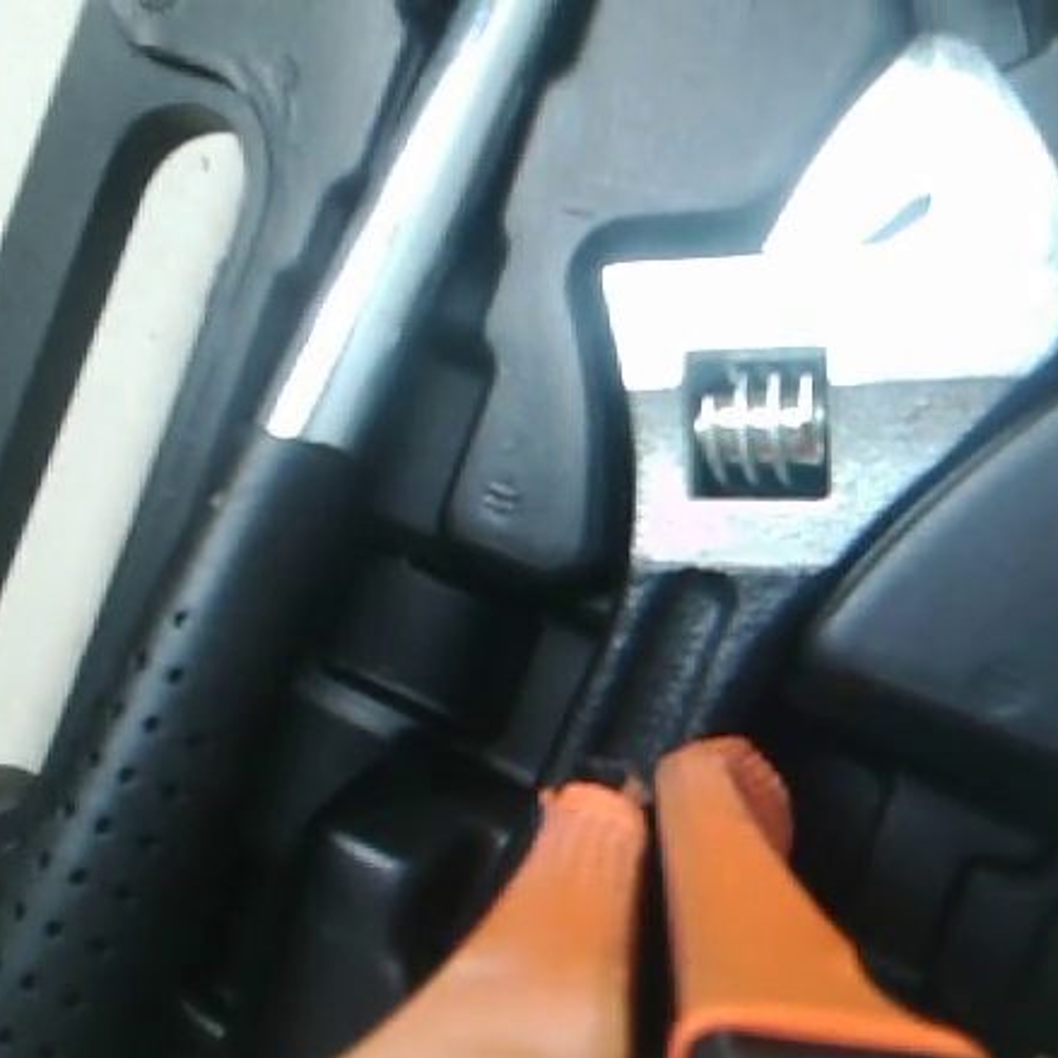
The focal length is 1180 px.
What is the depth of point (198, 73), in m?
0.154
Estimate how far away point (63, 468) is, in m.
0.169
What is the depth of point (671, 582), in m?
0.130
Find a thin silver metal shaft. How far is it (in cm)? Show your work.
Location: (338, 367)
Endpoints: (368, 194), (453, 235)
Size in pixels = √((453 − 368)² + (235 − 194)²) = 94 px
True size ≈ 1.1 cm
Depth = focal length × true size / size in pixels = 1180 × 1.1 / 94 = 13.8 cm
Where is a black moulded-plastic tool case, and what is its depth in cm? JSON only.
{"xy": [1003, 700], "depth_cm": 11.6}
